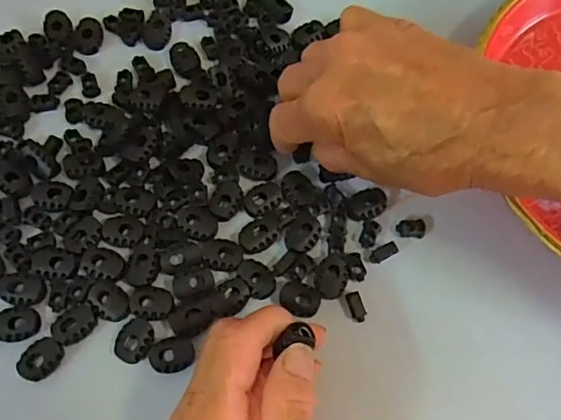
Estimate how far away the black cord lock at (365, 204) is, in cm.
31.1
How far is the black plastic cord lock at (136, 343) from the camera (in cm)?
27.9
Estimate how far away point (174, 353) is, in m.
0.276
